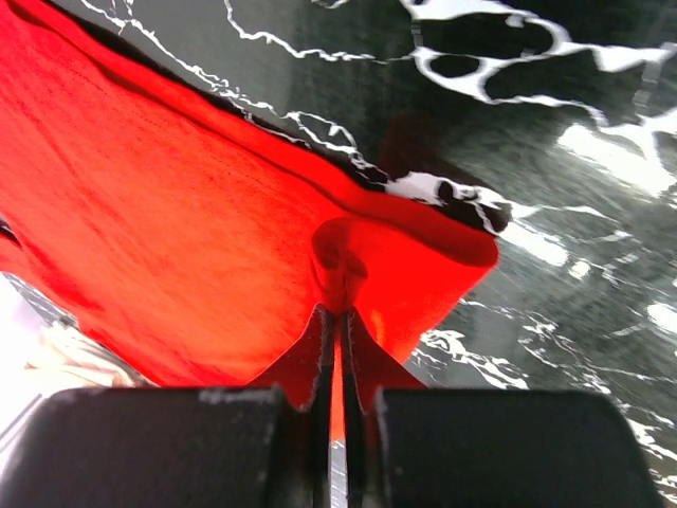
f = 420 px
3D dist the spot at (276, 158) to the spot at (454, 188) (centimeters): 7.2
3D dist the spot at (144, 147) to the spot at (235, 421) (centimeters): 20.3
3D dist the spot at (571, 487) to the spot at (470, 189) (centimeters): 11.6
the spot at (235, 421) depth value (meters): 0.033
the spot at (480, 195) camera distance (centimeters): 13.6
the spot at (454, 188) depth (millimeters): 139
